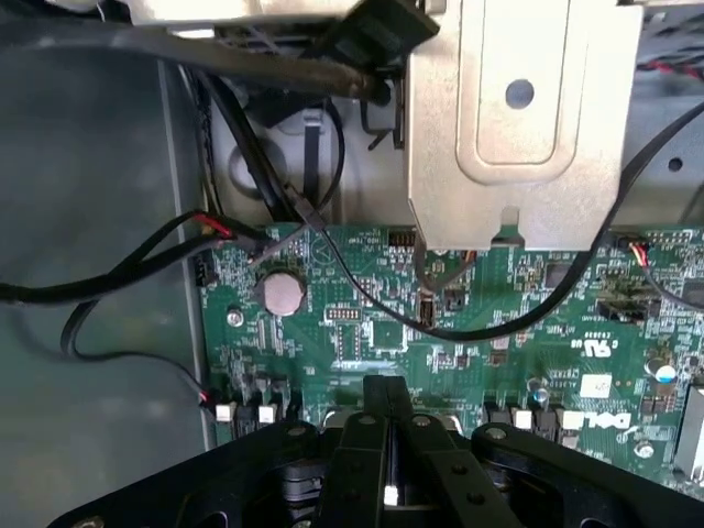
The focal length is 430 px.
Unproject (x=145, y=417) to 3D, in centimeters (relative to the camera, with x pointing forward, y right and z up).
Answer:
(16.6, -8.0, -5.7)

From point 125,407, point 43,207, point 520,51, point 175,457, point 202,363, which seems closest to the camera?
point 520,51

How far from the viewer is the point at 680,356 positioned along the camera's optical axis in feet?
0.64

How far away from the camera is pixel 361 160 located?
19.8 cm

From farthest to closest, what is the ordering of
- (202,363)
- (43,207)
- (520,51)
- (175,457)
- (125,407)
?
1. (202,363)
2. (175,457)
3. (125,407)
4. (43,207)
5. (520,51)

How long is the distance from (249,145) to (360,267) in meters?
0.07

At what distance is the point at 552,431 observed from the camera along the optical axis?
202 millimetres

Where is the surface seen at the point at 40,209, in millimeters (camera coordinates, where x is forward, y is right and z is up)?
(119, -86, 17)

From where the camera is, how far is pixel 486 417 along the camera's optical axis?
206 millimetres

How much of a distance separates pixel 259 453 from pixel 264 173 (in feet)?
0.43

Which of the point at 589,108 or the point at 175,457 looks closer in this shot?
the point at 589,108

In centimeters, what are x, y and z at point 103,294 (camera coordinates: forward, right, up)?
(11.1, -6.4, -0.6)

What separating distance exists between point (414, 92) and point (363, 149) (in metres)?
0.10

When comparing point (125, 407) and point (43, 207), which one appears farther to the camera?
point (125, 407)

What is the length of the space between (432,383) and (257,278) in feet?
0.32

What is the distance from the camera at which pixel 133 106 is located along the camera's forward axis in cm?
15.9

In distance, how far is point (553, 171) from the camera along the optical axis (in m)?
0.10

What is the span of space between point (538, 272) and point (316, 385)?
0.384 ft

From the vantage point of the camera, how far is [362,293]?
19.8 cm

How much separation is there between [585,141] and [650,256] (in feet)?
0.39

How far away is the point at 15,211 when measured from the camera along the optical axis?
0.11 m

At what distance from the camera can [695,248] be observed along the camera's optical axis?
182 millimetres

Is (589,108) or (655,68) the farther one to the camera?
(655,68)
